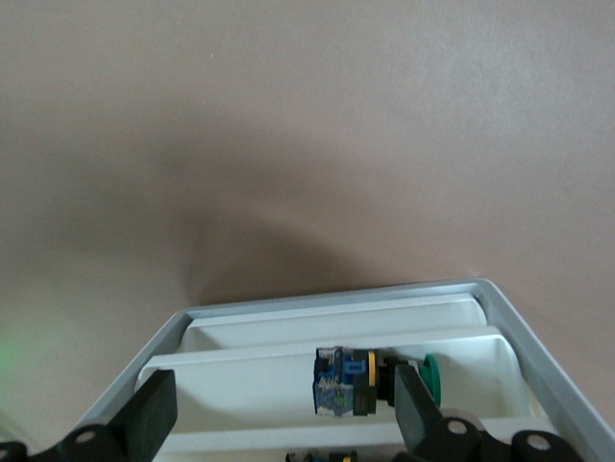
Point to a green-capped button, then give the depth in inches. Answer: (379, 383), 8.7 inches
